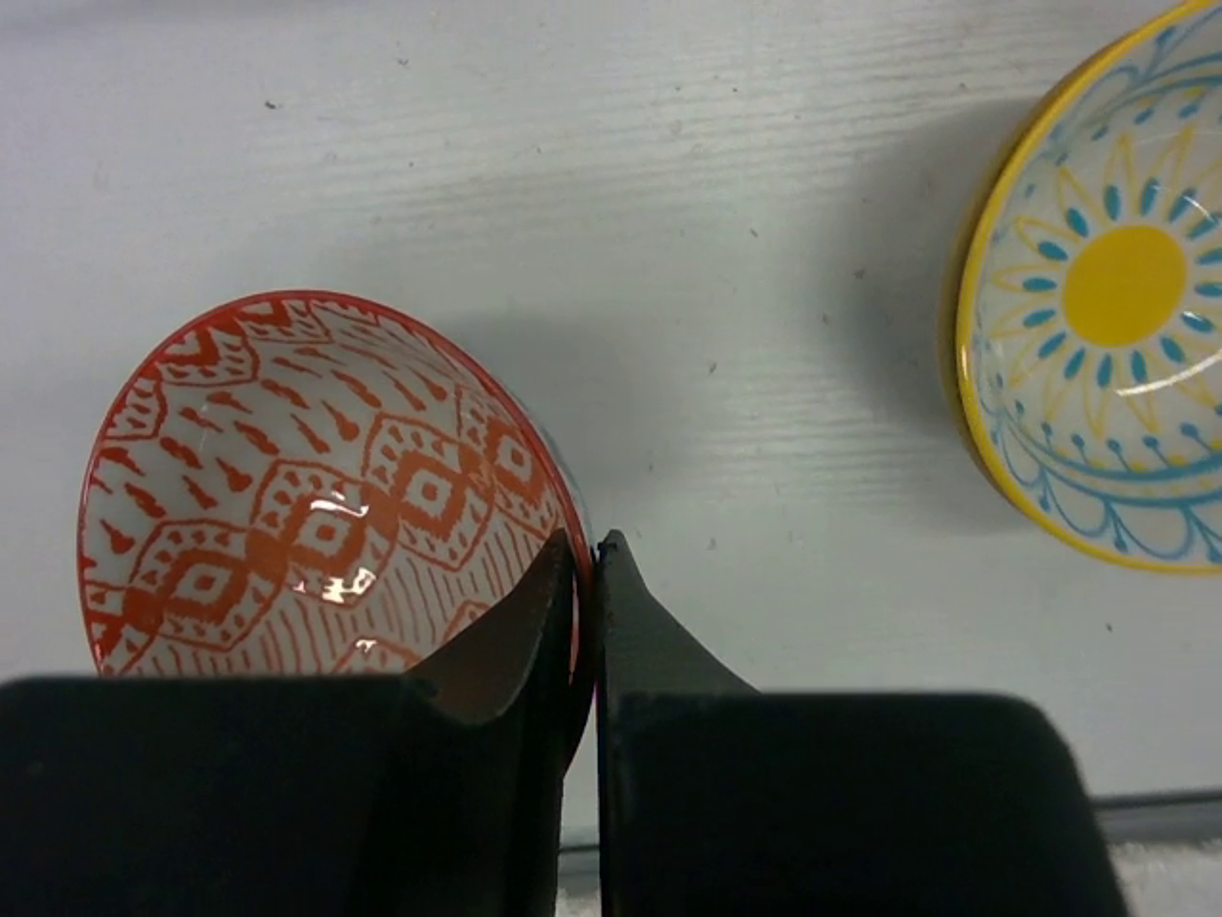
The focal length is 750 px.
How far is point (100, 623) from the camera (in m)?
0.15
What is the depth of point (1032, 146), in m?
0.14
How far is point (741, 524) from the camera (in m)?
0.23
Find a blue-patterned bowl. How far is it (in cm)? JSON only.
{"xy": [1089, 323], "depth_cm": 19.5}
